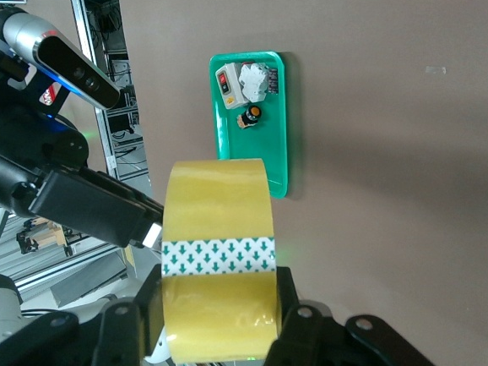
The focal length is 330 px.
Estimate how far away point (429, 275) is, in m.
0.57
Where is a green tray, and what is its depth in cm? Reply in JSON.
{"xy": [263, 141], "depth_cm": 80.0}
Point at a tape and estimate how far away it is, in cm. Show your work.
Location: (219, 249)
Edge pixels: (162, 264), (274, 257)
Size in pixels = sqrt((274 - 162)^2 + (264 - 257)^2) = 112 px
Physical size: about 4.8 cm
Depth = focal length * physical size / size in pixels = 330 * 4.8 / 112 = 14.1 cm
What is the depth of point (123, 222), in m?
0.22
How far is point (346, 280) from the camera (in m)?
0.73
